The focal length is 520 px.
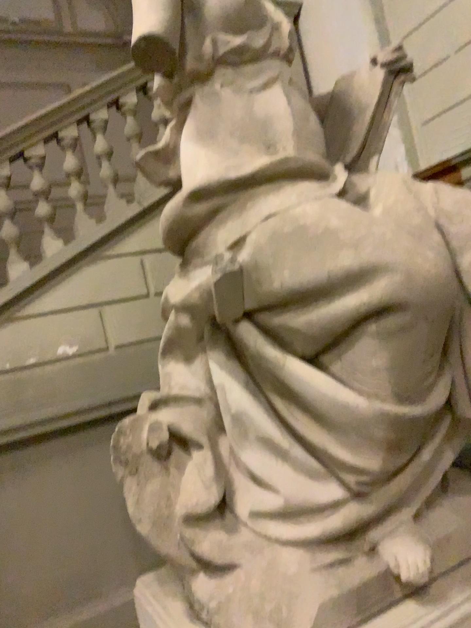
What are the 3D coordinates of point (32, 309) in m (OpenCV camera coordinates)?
(-1.23, 0.01, 3.19)

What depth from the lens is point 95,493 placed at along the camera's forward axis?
2.91 meters

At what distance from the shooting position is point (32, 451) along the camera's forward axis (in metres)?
2.84

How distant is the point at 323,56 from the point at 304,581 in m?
3.83

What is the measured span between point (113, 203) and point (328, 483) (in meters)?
2.39

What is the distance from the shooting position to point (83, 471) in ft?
9.53

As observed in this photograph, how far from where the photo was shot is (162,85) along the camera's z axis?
6.89ft

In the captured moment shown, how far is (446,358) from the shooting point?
5.43 ft

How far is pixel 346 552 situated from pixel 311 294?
88 centimetres

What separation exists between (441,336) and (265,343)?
1.86 feet

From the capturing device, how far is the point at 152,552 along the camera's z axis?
271 cm

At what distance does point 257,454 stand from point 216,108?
1.30 meters

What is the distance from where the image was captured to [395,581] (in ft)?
5.77

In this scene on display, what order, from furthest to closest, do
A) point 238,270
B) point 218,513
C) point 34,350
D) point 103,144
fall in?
point 103,144 → point 34,350 → point 218,513 → point 238,270

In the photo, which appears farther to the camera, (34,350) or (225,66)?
(34,350)

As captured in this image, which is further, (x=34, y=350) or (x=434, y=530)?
(x=34, y=350)

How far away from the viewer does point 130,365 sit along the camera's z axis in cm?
341

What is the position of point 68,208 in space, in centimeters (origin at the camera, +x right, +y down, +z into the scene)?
(-108, -64, 340)

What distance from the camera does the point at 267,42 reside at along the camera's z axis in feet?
6.63

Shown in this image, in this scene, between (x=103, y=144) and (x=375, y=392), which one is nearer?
(x=375, y=392)

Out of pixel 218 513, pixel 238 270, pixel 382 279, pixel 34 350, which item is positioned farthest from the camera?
pixel 34 350

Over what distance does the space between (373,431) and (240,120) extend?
47.1 inches

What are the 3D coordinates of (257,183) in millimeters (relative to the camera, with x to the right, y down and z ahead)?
(80, -423, 1798)
